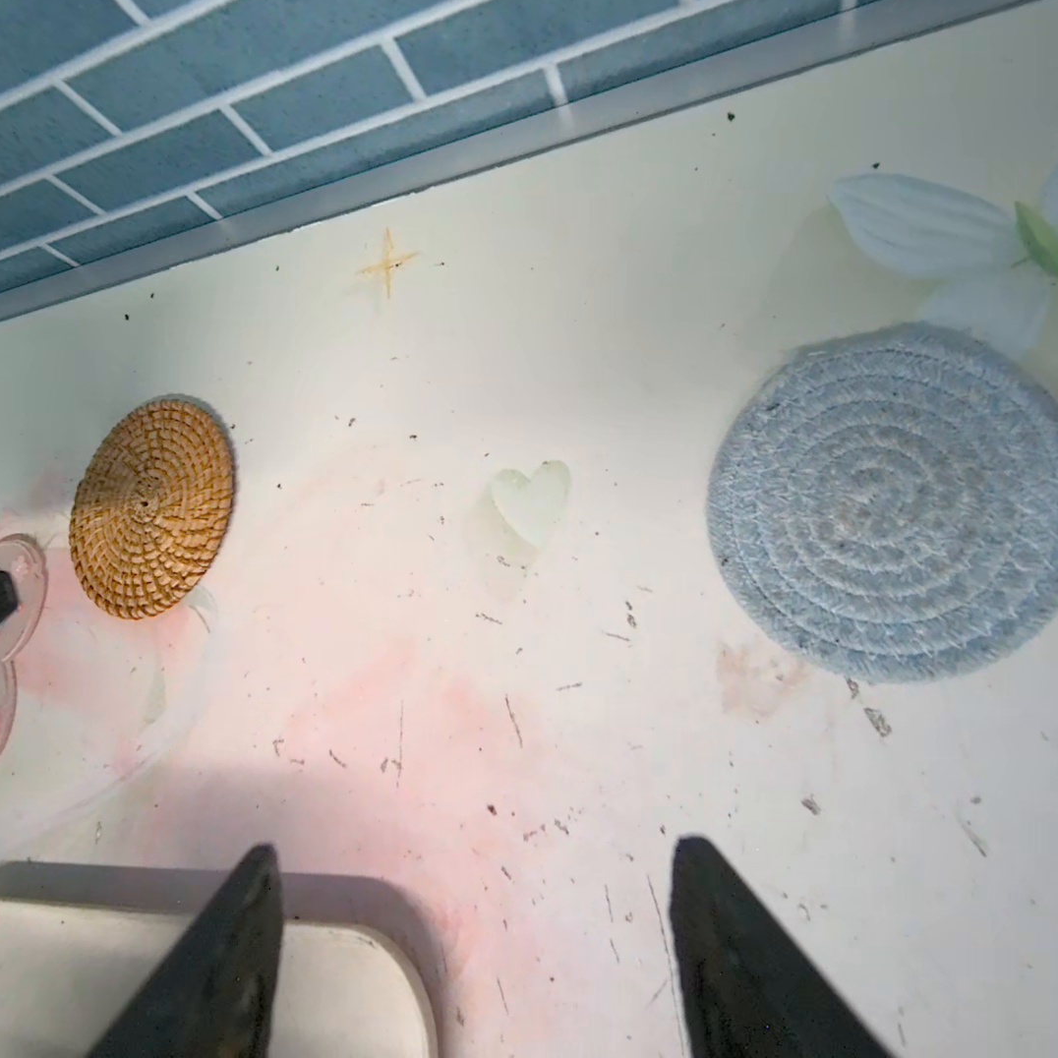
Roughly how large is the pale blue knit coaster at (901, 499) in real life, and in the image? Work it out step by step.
Physical span: about 11.1 cm
Edges: (787, 647), (1017, 367)
Span in pixels = sqrt((1017 - 787)^2 + (647 - 367)^2) = 362 px
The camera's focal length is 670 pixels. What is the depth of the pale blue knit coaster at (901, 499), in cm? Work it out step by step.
Distance from the camera = focal length * physical span / span in pixels = 670 * 11.1 / 362 = 20.5 cm
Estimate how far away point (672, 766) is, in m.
0.229
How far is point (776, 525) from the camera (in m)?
0.229
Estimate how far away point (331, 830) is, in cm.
27.1
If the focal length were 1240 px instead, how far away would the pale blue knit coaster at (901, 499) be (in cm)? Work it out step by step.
Distance from the camera = focal length * physical span / span in pixels = 1240 * 11.1 / 362 = 38.0 cm
